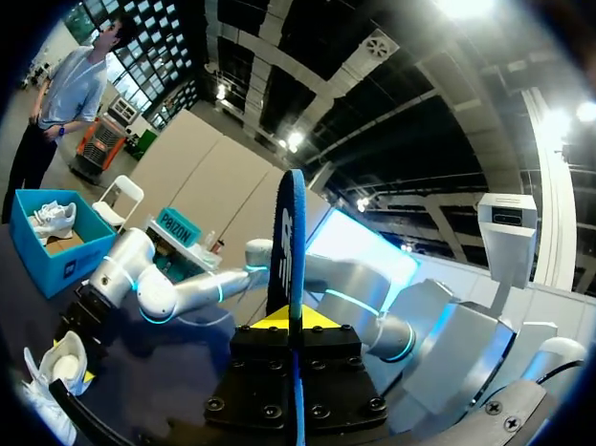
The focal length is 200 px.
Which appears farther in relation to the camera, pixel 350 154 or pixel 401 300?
pixel 350 154

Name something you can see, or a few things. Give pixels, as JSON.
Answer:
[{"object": "insole", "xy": [287, 235]}]

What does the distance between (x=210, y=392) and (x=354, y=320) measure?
18.59 inches

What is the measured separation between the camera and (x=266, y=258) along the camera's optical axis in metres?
0.651

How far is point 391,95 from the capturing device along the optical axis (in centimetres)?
329.8

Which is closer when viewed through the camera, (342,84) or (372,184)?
(342,84)

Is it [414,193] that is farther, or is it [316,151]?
[316,151]

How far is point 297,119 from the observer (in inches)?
223.35

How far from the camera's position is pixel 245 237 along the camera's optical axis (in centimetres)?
212.3

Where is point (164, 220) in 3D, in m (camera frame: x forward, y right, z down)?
(1.491, -1.168, -0.034)

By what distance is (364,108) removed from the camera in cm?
408.3

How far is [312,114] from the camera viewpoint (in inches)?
198.05

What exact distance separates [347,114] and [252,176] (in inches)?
145.68

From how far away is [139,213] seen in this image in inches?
73.90

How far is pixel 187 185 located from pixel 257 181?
2.736 ft

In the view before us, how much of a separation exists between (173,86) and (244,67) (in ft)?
10.730

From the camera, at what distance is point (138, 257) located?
340mm

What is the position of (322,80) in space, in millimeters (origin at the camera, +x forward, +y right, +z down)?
(3808, 576, -3296)
